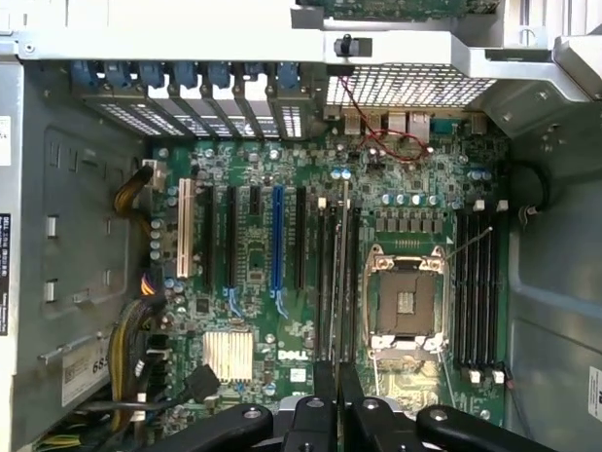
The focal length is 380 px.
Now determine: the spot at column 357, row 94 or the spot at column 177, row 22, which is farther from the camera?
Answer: spot at column 177, row 22
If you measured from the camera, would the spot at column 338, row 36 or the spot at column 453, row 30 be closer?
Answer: spot at column 338, row 36
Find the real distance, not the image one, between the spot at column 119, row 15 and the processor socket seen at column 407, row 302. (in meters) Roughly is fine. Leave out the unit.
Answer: 0.38
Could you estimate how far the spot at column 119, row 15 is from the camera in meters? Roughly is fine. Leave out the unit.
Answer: 0.37
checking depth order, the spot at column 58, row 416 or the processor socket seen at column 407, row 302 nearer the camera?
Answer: spot at column 58, row 416
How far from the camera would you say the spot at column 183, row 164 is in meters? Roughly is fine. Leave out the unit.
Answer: 0.35
